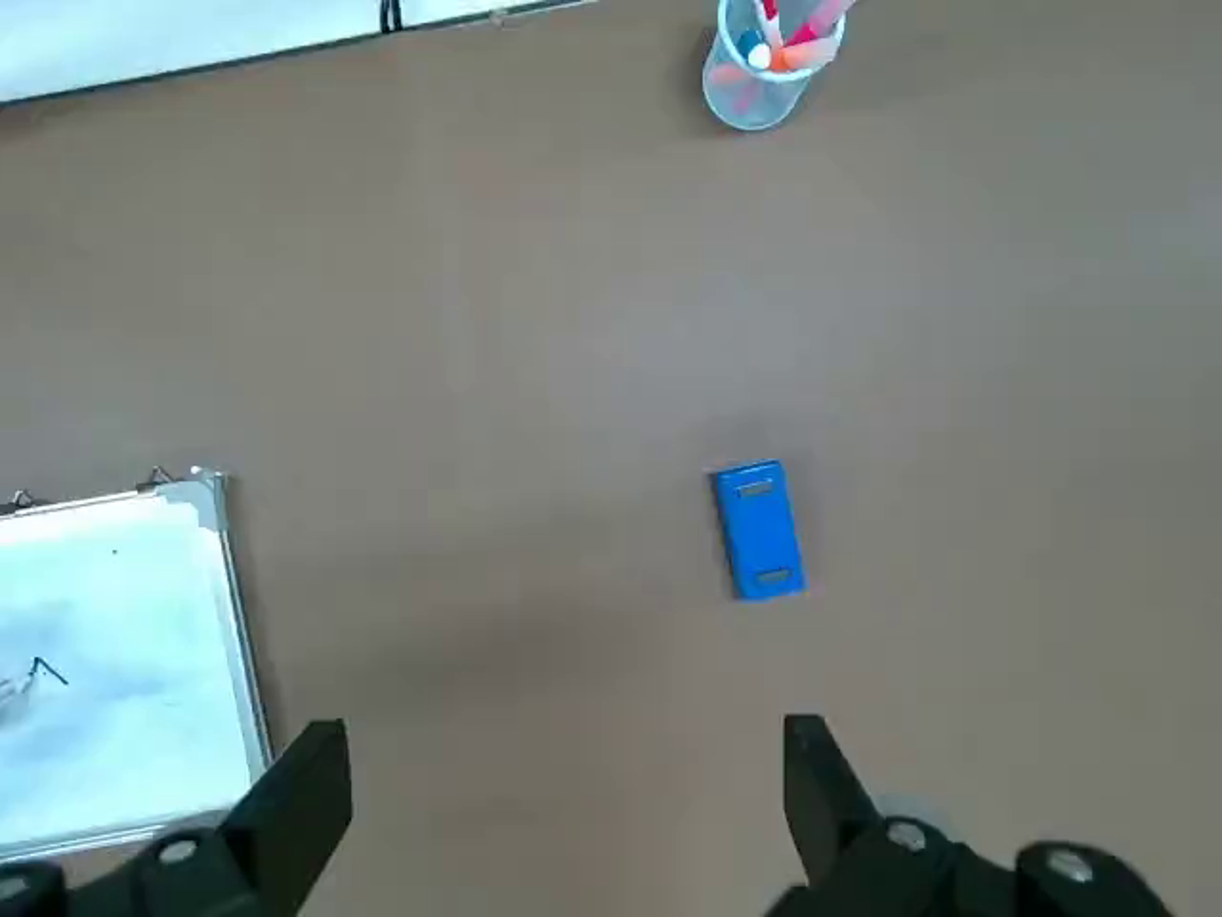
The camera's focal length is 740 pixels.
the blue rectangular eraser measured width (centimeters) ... 5.7
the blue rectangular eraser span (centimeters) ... 10.8
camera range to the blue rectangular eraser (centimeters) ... 59.5
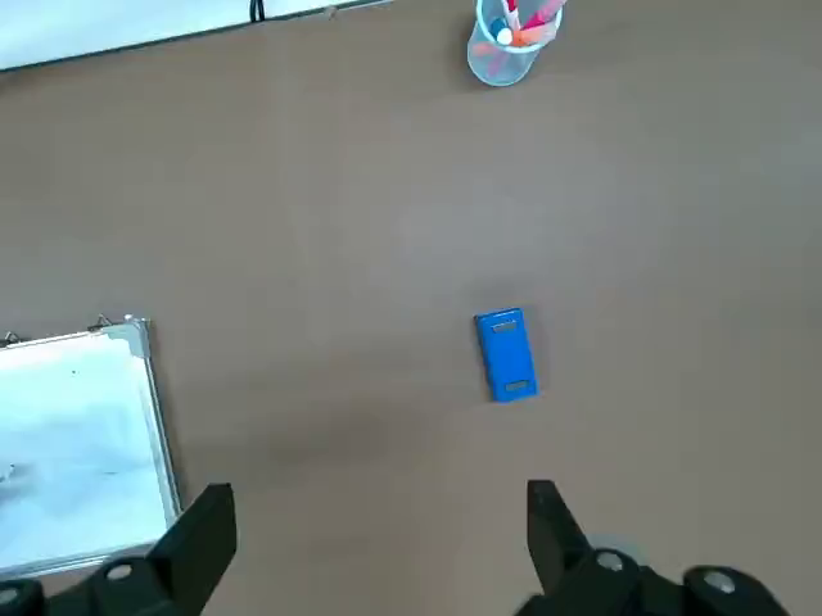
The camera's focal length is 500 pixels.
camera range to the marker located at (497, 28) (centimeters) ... 53.9
